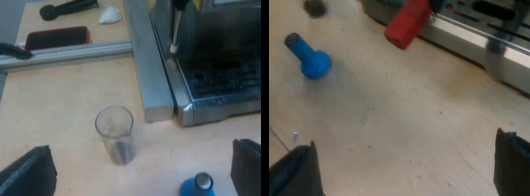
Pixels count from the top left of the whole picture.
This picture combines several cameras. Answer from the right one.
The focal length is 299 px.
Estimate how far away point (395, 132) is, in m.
0.390
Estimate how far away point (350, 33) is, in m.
0.510
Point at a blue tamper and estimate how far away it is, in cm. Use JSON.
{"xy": [309, 55], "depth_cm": 45.9}
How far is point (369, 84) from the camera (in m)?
0.444
